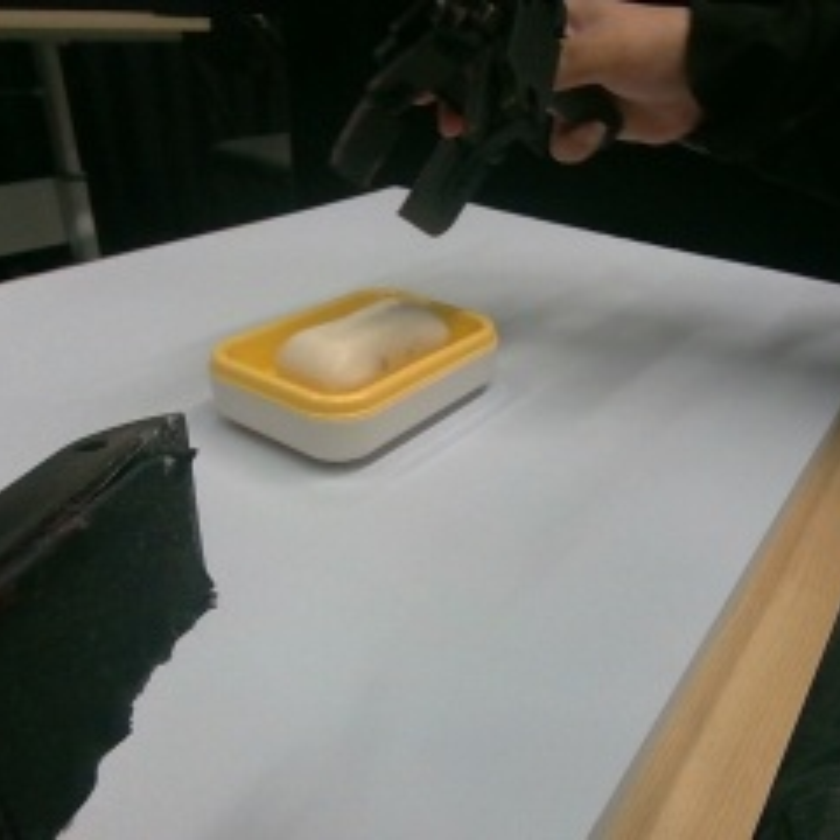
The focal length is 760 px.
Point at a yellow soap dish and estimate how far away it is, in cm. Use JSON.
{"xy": [334, 425], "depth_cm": 31.5}
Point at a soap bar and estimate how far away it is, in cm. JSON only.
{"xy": [355, 348], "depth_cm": 35.1}
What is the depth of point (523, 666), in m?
0.24
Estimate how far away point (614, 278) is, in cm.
58.9
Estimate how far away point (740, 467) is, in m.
0.35
